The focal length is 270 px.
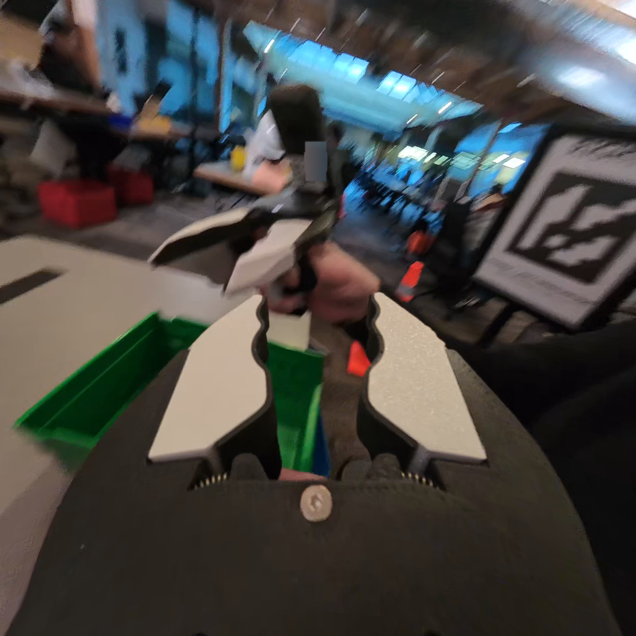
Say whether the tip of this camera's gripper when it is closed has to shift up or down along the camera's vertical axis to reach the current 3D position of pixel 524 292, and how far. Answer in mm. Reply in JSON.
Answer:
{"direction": "up", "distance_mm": 41}

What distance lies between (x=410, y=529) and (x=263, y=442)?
0.140 feet

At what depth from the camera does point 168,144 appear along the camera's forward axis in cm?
334.7

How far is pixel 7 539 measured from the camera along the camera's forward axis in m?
0.256

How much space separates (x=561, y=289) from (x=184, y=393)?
2.109ft

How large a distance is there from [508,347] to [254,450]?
43.1 centimetres

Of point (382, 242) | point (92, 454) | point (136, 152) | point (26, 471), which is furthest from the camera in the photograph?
point (382, 242)

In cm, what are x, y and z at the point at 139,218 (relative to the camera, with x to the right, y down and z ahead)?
(-180.3, -100.7, 269.1)

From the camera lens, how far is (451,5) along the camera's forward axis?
2905 mm

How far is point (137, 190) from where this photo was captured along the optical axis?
292.1 cm

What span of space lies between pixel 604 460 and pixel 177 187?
4481mm

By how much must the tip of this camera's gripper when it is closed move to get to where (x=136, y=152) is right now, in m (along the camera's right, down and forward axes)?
(-2.233, -2.027, 3.149)

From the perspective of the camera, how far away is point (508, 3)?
9.320ft

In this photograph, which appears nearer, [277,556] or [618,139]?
[277,556]

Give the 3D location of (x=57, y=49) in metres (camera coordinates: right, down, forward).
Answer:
(-2.401, -2.477, 2.459)

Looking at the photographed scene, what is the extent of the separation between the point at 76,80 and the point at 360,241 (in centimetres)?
350.2

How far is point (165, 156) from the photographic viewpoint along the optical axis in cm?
356.9

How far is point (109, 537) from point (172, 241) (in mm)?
199

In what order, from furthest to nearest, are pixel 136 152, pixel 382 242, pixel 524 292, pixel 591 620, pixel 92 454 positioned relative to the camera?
pixel 382 242 → pixel 136 152 → pixel 524 292 → pixel 92 454 → pixel 591 620

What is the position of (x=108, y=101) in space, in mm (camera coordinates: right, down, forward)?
(-1982, -2054, 2529)

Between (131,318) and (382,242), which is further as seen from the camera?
(382,242)

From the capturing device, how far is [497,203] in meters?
2.716

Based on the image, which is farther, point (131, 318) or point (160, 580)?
point (131, 318)

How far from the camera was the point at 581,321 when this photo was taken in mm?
479

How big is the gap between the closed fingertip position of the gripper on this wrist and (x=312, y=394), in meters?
0.307

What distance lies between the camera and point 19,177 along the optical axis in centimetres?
280.8

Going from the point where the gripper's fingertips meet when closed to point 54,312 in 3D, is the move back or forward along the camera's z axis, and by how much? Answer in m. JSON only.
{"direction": "forward", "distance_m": 0.360}
